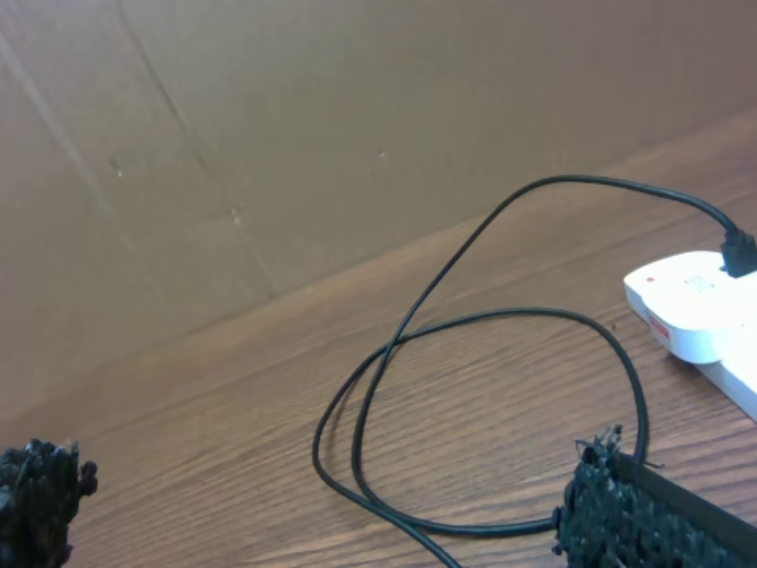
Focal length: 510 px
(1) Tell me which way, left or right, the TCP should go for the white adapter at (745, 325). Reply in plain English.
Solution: That's right.
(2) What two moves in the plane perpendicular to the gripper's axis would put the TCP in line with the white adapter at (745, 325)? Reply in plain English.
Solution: The gripper should go 21.2 cm right and 5.6 cm down.
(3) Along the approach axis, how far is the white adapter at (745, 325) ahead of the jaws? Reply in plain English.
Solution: 15.6 cm forward.
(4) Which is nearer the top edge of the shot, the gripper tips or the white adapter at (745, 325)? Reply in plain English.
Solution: The white adapter at (745, 325) is nearer the top of the shot than the gripper tips.
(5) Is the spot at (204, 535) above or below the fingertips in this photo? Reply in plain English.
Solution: In the photo, the spot at (204, 535) is below the fingertips.
